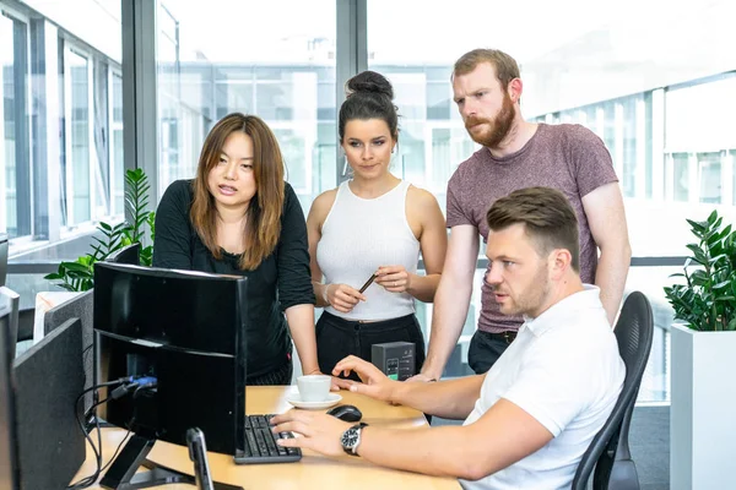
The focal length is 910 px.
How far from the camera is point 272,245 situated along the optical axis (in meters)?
2.59

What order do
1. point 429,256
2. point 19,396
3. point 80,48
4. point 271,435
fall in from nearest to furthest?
point 19,396 → point 271,435 → point 429,256 → point 80,48

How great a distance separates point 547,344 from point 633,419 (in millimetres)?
3365

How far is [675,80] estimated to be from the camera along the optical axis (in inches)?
201

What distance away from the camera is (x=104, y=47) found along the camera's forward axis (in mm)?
4945

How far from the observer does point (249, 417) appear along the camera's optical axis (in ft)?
7.27

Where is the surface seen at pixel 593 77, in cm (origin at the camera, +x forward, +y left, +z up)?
(509, -126, 94)

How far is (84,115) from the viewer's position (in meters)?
4.95

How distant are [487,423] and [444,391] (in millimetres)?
565

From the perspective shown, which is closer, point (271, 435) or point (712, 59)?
point (271, 435)

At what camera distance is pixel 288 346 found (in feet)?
9.23

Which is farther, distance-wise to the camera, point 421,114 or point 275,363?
point 421,114

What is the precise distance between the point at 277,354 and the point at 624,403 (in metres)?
1.16

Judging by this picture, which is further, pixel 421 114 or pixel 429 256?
pixel 421 114

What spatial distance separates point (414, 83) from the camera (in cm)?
505

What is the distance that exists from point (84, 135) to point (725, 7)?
3603 mm

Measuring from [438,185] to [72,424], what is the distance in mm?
3463

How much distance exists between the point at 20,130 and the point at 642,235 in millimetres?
3437

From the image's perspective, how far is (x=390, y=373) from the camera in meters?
2.70

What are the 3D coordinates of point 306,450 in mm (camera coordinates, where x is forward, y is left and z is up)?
(2039, 139, -461)

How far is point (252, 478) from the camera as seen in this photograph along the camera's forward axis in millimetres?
1852

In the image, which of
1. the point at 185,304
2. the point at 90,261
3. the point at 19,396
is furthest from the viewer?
the point at 90,261

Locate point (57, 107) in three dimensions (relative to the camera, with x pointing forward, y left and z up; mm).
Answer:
(4891, 1674, 743)
